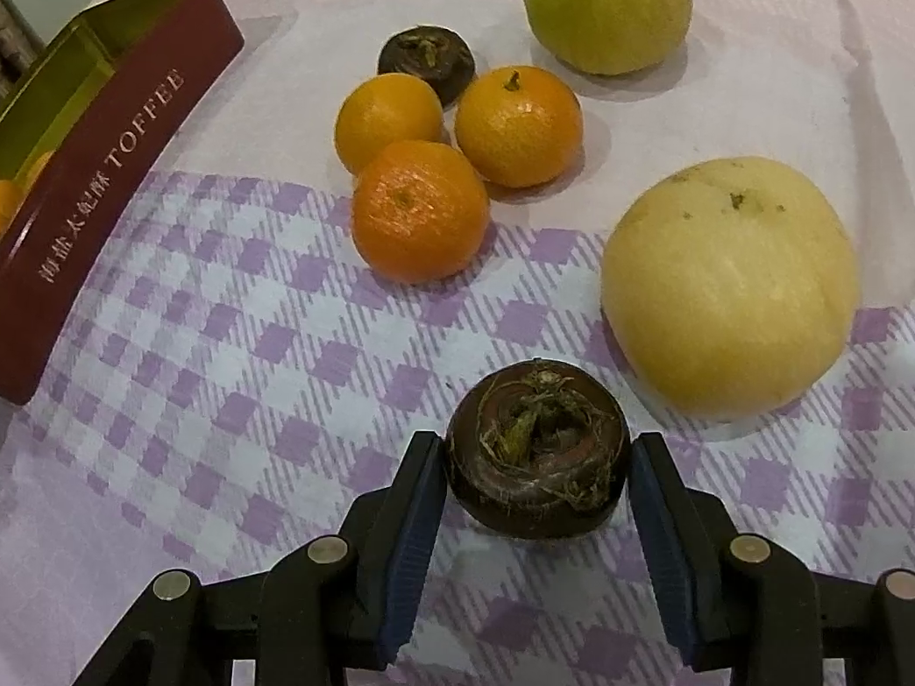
[request] Which direction, right or left as seen in the image, should the pale fruit at <731, 278> be nudged to get it closer to the dark brown round fruit at <536, 440>?
[reply] left
[request] Suppose the dark brown round fruit at <536, 440> is dragged straight away from the pale fruit at <731, 278>. Which way does it move in the camera's view, left or right?
[reply] left
[request] If you slide a card upward over the picture from the bottom, which of the dark brown round fruit at <536, 440> or the pale fruit at <731, 278> disappears later?
[reply] the pale fruit
[request] To centre the lilac-checked cloth at <234, 380> in a zoomed-in view, which direction should the view window pan, left or right?
[reply] left
[request] If a waterline drawn on the image rose steadily from its bottom edge, which of the dark brown round fruit at <536, 440> or the pale fruit at <731, 278> would it reach first?
[reply] the dark brown round fruit
